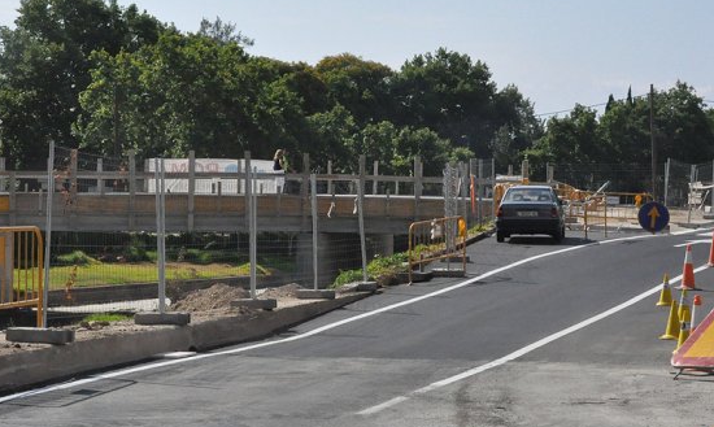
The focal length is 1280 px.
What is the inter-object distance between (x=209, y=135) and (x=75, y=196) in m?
27.7

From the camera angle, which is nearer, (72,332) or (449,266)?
(72,332)

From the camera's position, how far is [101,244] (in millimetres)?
30694

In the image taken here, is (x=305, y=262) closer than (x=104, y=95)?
Yes

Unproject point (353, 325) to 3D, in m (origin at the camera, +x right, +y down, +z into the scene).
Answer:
(-0.05, 1.66, 19.04)

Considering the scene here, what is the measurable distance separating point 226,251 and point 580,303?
28.6 ft

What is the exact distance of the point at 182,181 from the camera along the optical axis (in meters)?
46.2

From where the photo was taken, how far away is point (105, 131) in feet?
228

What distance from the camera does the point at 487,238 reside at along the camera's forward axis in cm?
3543

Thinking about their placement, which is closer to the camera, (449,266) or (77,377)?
(77,377)

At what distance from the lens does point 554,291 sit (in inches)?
912

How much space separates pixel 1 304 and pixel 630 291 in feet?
39.3

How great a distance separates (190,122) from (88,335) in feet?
172

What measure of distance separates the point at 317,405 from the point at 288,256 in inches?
620

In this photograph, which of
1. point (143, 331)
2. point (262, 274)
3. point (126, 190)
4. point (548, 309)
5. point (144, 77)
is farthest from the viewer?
point (144, 77)

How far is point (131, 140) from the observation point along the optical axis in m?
68.8

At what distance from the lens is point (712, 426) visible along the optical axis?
35.1 feet

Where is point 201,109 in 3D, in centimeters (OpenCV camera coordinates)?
(-815, -547, 6757)

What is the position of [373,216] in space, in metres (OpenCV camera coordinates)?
(0.53, 0.08, 41.68)

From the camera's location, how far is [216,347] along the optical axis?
17018mm

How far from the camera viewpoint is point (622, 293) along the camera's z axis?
22706 mm

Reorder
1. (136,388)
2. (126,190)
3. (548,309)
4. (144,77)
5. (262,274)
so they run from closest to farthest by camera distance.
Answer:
(136,388), (548,309), (262,274), (126,190), (144,77)

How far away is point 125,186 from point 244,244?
14.1 meters
